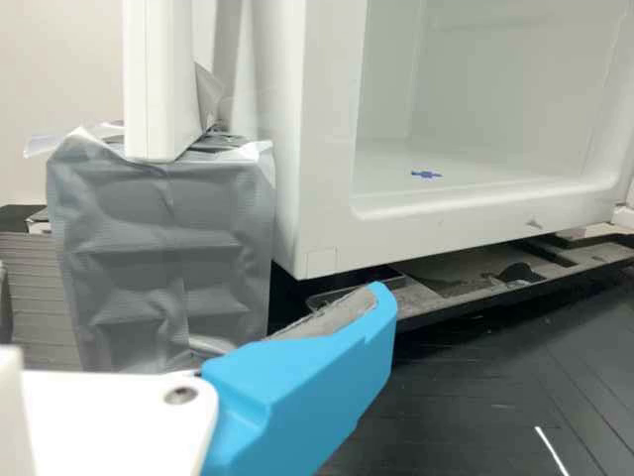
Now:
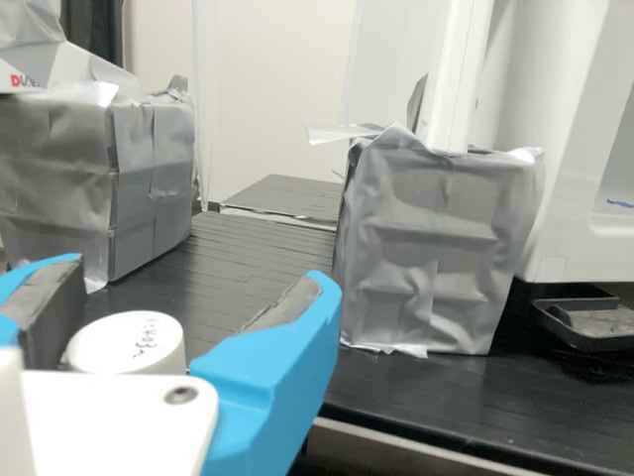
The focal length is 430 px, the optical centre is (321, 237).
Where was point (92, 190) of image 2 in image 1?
out of view
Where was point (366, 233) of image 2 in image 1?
[81, 262]
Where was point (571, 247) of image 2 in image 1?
[337, 236]
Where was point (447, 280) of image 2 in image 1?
[198, 296]
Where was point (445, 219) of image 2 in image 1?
[176, 232]
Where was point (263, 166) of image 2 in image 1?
hidden
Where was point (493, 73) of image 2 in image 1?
[245, 55]
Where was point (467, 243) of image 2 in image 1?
[209, 254]
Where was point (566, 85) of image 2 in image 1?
[291, 68]
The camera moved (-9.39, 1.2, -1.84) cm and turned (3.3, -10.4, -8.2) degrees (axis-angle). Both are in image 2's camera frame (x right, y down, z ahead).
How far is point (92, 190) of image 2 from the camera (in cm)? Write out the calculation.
In image 1: out of view, so can't triangulate
Depth ≈ 26.4 cm
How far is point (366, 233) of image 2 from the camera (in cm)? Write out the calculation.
In image 1: (81, 262)
Lens distortion: small
With the camera's turn undone = (81, 262) rotated by (-3.3, 10.4, 8.2) degrees = (172, 257)
Parallax in x = 172 − 366 = -194 px
Pixels from centre = 172 − 321 = -149 px
Depth = (focal length × move right − pixels from centre × move ahead) ÷ parallax = (430 × (-9.39) − (-149) × (-1.84)) ÷ (-194) = (-4037.7 − 274.16) ÷ (-194) = -4311.86 ÷ (-194) = 22.2 cm
